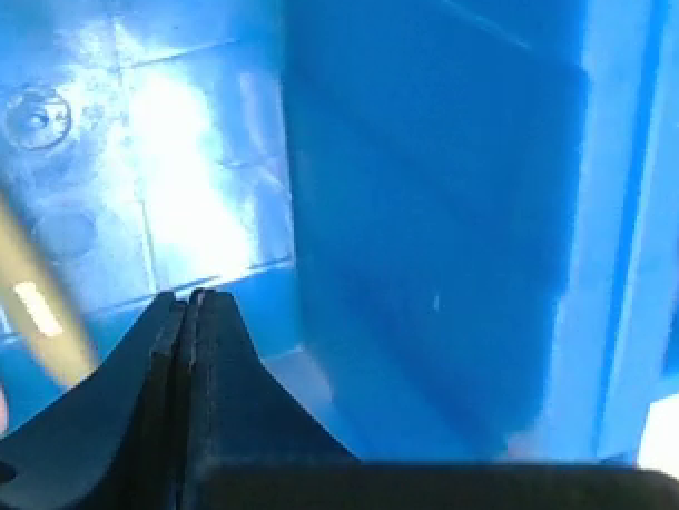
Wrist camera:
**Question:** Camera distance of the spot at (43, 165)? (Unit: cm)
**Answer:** 20.6 cm

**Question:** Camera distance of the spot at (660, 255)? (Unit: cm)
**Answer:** 14.1 cm

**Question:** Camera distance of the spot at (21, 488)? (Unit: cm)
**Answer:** 6.7 cm

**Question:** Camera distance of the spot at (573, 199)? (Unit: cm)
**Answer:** 13.1 cm

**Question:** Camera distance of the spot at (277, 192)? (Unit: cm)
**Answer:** 24.0 cm

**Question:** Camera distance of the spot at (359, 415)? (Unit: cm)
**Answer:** 24.2 cm

